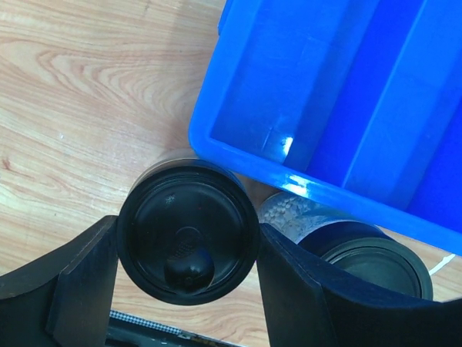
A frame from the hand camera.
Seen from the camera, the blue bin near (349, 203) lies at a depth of 16 centimetres.
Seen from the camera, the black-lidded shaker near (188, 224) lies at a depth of 13 centimetres.
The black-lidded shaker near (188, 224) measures 6 centimetres across.
